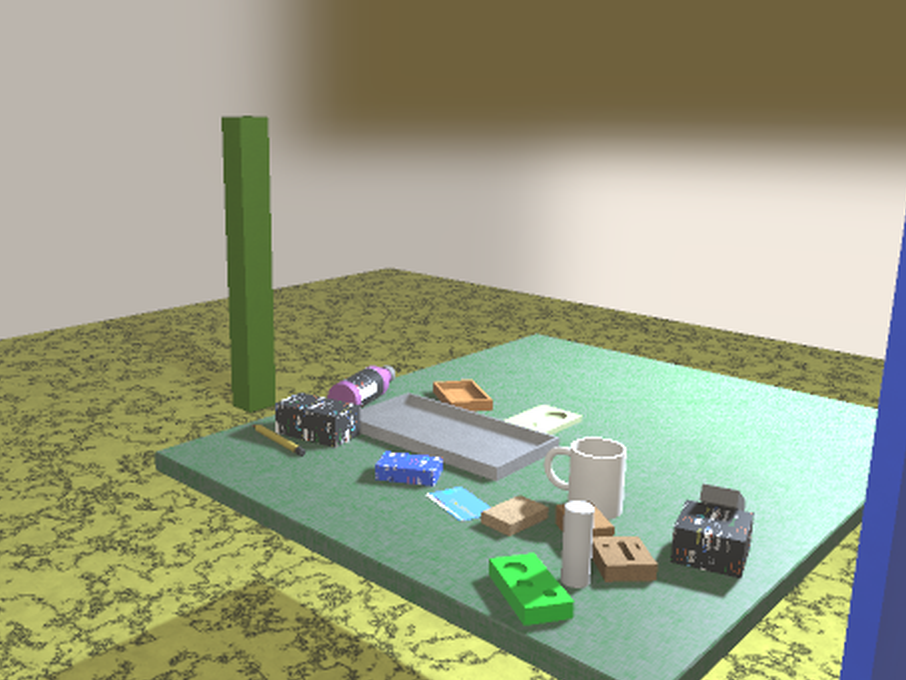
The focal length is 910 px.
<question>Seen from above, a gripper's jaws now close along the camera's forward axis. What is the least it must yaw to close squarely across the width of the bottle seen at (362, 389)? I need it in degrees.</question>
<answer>roughly 67 degrees</answer>
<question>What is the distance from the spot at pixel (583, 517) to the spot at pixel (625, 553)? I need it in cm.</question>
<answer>roughly 11.3 cm</answer>
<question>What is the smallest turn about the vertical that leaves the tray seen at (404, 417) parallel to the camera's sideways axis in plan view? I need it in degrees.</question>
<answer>roughly 39 degrees</answer>
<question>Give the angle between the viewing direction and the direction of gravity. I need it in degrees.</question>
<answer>roughly 75 degrees</answer>
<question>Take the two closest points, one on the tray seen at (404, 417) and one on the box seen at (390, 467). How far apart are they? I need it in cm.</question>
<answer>roughly 2.7 cm</answer>
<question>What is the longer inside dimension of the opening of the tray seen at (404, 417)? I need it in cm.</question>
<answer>roughly 28.8 cm</answer>
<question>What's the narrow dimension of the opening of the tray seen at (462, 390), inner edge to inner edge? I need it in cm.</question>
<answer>roughly 6.2 cm</answer>
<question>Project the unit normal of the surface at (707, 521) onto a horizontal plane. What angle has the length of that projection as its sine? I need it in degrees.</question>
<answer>roughly 0 degrees</answer>
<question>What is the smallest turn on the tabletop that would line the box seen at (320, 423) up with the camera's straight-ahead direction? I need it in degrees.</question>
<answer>roughly 62 degrees</answer>
